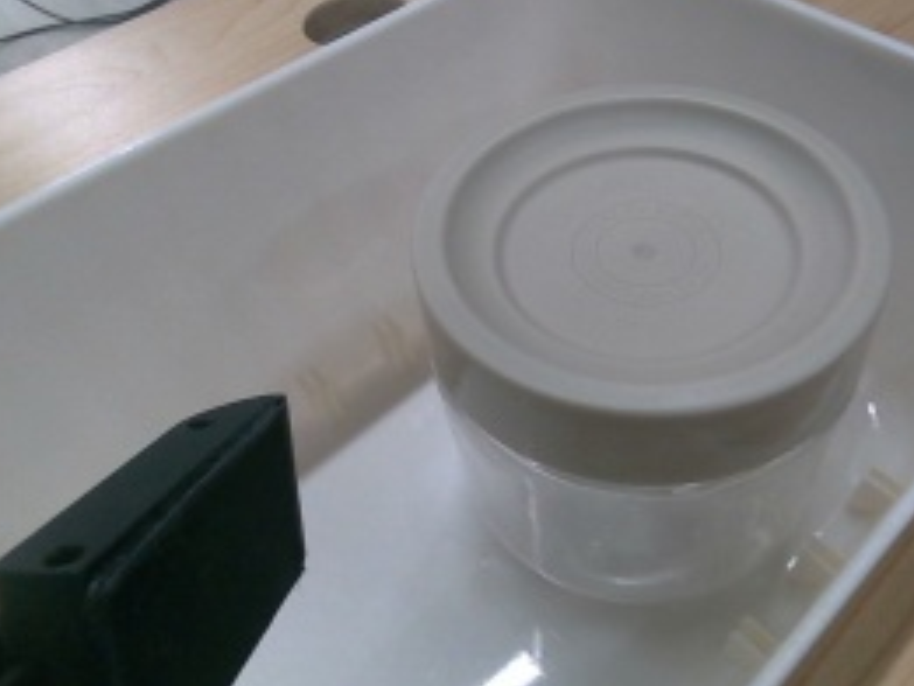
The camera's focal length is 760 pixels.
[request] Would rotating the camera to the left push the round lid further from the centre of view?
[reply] Yes
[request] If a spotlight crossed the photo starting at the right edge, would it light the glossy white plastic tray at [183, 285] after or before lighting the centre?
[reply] After
